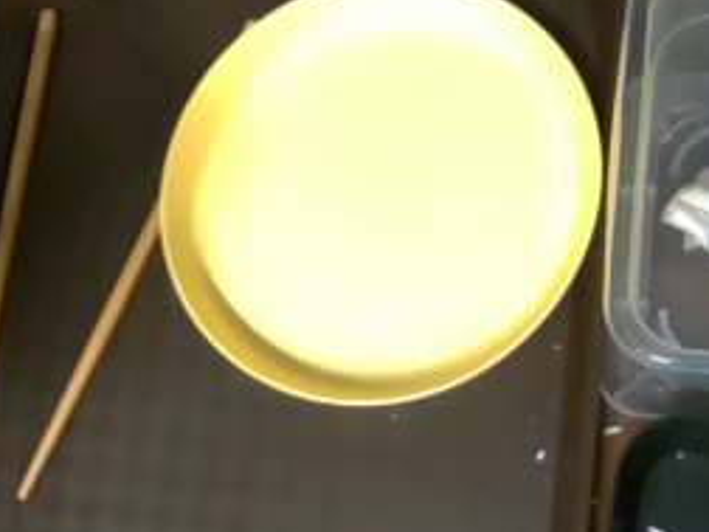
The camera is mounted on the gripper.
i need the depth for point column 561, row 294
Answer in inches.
13.7in

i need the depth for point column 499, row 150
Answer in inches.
15.3in

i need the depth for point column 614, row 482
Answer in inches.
13.3in

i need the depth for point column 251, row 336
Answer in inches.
15.4in

